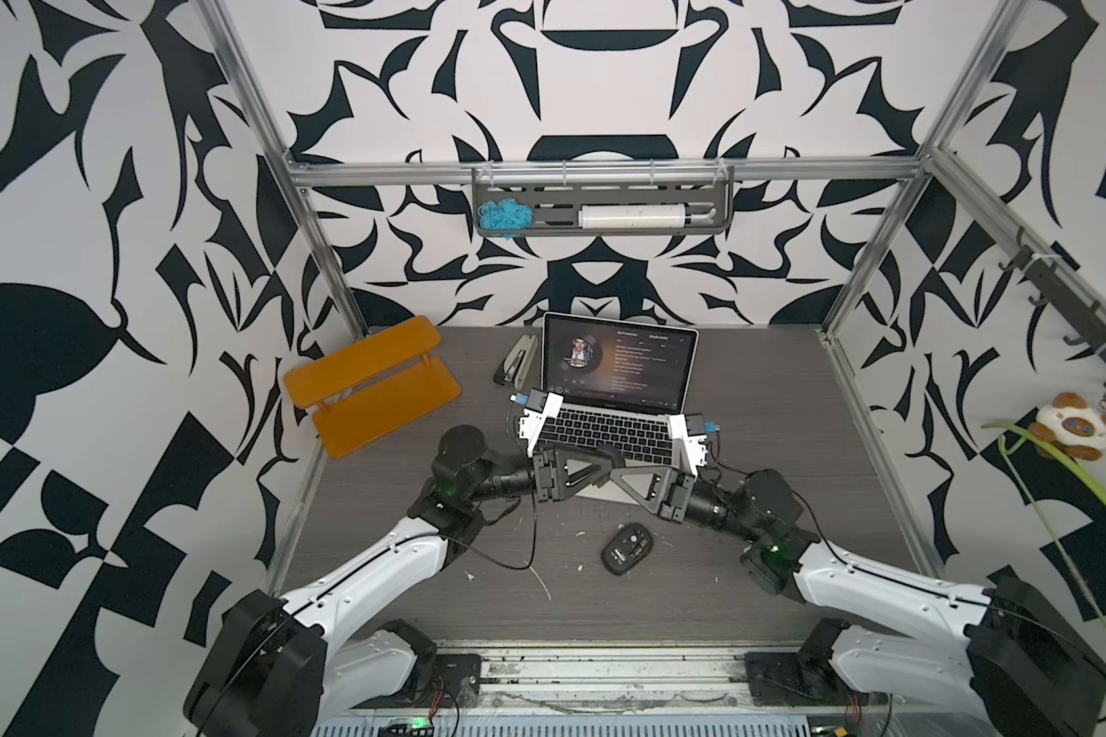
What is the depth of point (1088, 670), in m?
0.431
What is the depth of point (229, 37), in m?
0.764
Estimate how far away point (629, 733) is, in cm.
71.2
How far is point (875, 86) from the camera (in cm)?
84.2
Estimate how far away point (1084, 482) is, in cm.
60.1
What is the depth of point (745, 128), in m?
0.891
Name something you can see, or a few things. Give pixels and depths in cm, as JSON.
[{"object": "brown white plush toy", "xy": [1077, 428], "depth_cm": 61.3}, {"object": "white roll", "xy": [634, 215], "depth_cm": 90.9}, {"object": "orange two-tier stand", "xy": [363, 388], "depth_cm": 109.1}, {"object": "teal scrubber ball", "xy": [509, 215], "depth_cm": 92.0}, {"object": "black silver stapler", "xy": [516, 368], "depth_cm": 110.3}]
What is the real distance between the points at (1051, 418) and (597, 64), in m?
0.818
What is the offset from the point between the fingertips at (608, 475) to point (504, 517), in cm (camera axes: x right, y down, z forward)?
-14.2, 5.9, 0.7
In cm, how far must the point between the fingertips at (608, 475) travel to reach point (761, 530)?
20.0
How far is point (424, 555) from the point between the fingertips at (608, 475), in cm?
25.4
